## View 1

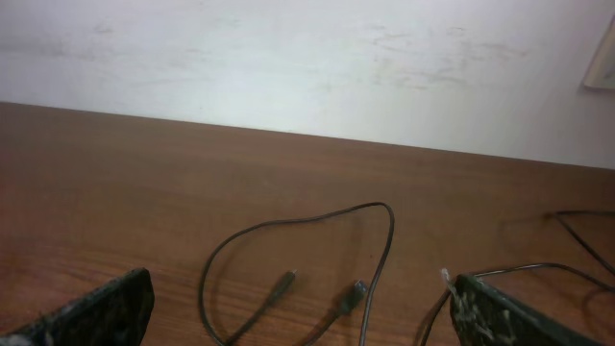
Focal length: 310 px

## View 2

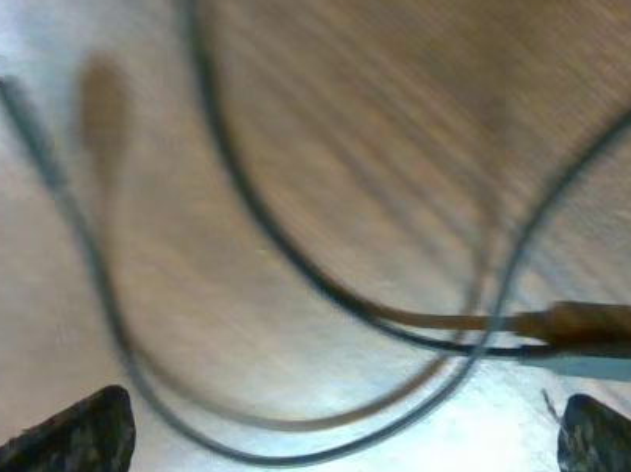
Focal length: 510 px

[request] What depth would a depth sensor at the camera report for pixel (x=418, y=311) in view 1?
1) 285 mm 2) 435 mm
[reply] 1) 285 mm
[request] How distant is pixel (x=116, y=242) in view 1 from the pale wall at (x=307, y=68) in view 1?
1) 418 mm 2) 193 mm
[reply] 1) 418 mm
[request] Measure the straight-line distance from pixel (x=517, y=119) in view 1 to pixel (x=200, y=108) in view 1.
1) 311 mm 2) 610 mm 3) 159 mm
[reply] 2) 610 mm
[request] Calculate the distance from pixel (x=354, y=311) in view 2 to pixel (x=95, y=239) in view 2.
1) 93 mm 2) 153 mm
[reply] 1) 93 mm
